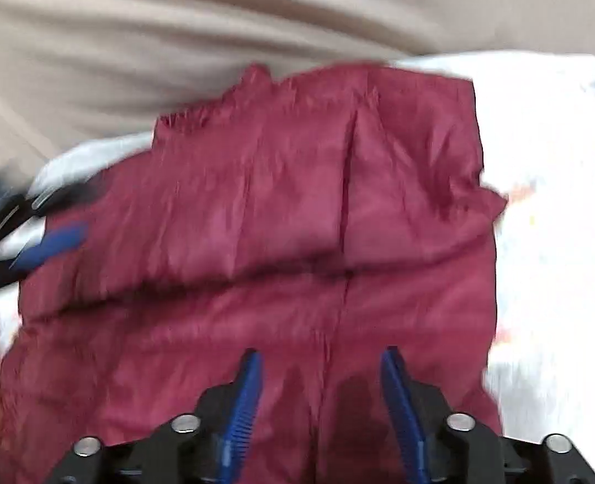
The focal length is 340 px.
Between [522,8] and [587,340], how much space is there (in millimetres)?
337

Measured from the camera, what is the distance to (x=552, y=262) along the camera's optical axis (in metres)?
0.135

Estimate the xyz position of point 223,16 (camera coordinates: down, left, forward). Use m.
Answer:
(-0.237, 0.081, 0.294)

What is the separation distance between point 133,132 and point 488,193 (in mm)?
465

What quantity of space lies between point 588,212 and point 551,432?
12.3 centimetres

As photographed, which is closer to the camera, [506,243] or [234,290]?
[506,243]

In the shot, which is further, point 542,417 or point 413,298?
point 413,298

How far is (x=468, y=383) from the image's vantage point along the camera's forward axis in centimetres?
11.8

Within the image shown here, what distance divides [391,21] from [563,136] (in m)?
0.209

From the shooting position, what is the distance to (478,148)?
180 mm

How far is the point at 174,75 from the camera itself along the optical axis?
35.9 cm

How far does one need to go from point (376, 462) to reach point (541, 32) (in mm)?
423

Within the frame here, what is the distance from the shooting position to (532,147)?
180mm

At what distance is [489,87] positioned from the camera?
229 mm

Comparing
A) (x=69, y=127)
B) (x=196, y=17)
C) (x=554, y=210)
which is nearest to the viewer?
(x=554, y=210)

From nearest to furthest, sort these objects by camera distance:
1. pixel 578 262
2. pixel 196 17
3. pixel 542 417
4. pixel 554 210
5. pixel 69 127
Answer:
1. pixel 542 417
2. pixel 578 262
3. pixel 554 210
4. pixel 196 17
5. pixel 69 127

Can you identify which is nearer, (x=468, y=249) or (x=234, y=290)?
(x=468, y=249)

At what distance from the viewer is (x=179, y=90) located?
0.380m

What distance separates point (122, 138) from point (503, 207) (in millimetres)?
495

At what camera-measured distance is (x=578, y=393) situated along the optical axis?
0.309ft

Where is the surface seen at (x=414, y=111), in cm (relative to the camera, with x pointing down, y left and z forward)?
(-8.6, -7.5, 20.1)

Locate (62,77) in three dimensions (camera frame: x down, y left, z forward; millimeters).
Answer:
(-231, 325, 344)

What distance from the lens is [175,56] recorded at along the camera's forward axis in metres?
0.334
